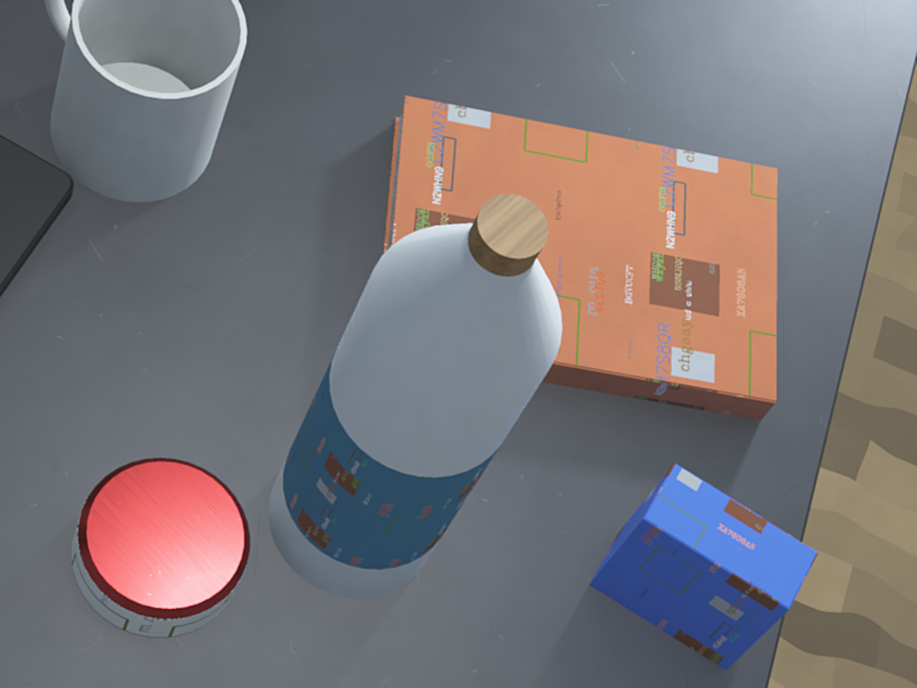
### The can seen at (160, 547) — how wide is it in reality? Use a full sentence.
The breadth of the can seen at (160, 547) is about 0.08 m.

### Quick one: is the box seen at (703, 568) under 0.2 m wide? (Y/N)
Y.

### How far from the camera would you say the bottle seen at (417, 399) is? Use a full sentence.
The bottle seen at (417, 399) lies at roughly 1.06 m from the camera.

